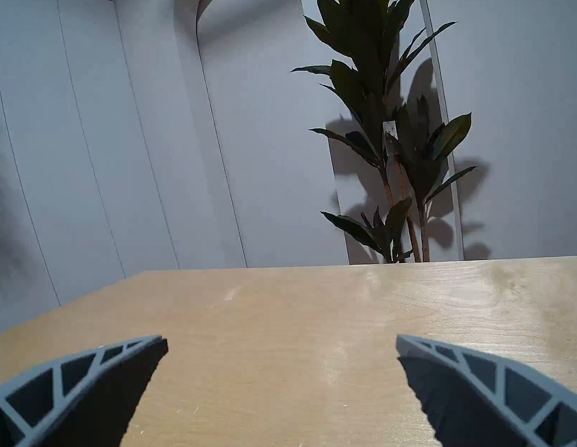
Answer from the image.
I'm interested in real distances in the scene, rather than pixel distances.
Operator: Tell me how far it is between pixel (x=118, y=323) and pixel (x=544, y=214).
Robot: 1.60 meters.
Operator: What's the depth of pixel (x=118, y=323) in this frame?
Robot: 0.56 meters.
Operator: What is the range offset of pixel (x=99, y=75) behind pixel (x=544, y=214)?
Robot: 0.55 meters.
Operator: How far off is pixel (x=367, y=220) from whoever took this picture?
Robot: 1.46 meters.
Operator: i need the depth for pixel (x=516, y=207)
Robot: 1.41 meters.
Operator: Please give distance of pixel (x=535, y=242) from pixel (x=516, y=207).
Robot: 0.17 meters.
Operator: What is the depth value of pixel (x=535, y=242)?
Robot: 1.40 meters.
